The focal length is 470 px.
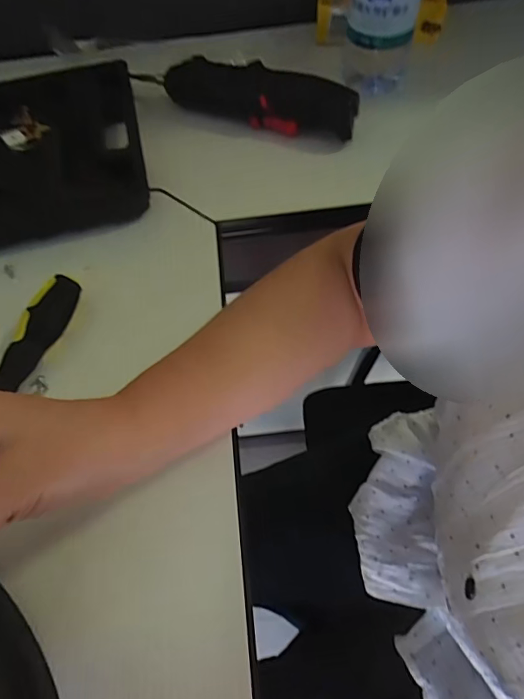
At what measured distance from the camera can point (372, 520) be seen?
1.497ft

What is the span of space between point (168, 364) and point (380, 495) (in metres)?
0.291

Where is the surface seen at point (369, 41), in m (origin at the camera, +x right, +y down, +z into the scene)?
(0.097, -0.279, 0.430)

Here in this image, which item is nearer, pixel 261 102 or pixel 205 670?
pixel 205 670

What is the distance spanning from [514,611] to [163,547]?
0.194 meters

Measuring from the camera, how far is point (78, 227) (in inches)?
15.80

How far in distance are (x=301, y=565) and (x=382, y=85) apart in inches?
20.23

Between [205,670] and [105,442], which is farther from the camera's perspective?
[205,670]

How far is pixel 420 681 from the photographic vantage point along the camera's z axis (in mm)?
423

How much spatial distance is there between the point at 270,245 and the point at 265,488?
28.9cm

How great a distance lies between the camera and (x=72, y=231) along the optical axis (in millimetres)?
401

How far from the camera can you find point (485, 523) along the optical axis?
25.7cm

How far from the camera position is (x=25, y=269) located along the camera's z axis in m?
0.383

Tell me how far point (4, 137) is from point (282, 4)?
462 millimetres

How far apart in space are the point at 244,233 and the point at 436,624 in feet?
1.331

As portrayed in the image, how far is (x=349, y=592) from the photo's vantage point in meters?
0.506

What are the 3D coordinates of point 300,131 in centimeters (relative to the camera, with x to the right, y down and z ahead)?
(3.6, -20.4, 44.0)

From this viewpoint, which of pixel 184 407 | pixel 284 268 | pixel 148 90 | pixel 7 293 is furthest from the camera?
pixel 148 90

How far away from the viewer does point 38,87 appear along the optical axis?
46.9 centimetres

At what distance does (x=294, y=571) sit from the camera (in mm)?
519

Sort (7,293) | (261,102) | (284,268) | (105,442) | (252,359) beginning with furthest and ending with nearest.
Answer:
(261,102), (7,293), (284,268), (252,359), (105,442)

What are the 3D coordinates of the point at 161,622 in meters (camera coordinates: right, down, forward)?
(-0.059, 0.159, 0.269)

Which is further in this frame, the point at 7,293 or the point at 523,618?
the point at 7,293
